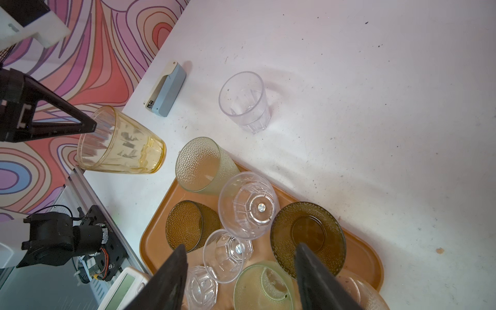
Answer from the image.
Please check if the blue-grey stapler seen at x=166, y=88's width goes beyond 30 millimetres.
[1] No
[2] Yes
[2] Yes
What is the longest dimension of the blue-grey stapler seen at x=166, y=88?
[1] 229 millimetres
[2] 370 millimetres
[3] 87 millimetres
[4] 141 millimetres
[4] 141 millimetres
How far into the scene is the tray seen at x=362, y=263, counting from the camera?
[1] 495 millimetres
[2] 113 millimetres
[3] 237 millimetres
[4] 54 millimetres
[3] 237 millimetres
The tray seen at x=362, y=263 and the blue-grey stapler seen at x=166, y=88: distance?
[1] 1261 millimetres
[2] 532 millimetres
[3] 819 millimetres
[2] 532 millimetres
